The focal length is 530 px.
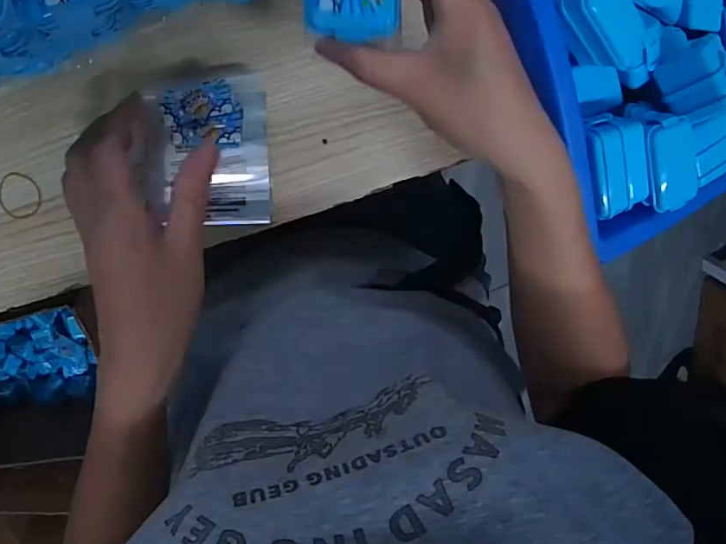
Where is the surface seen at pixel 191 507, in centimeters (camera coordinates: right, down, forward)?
(-6.8, 10.5, 20.8)

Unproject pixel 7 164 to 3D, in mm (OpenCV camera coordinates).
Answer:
(-238, -69, 296)

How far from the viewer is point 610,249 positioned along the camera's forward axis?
1.082 feet

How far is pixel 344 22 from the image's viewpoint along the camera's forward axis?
208mm

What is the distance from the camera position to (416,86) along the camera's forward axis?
220 mm

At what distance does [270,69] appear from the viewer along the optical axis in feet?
1.032

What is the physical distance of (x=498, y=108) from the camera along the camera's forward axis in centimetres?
21.9

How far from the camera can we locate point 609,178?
1.000ft

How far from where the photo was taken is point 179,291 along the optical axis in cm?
23.6

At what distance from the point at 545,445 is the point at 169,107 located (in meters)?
0.268

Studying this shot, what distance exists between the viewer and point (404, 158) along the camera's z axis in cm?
35.8

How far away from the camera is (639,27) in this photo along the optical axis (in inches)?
11.00

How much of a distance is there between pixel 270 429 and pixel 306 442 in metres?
0.022

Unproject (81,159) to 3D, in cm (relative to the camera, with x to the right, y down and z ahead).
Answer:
(-13.8, -5.4, 23.2)
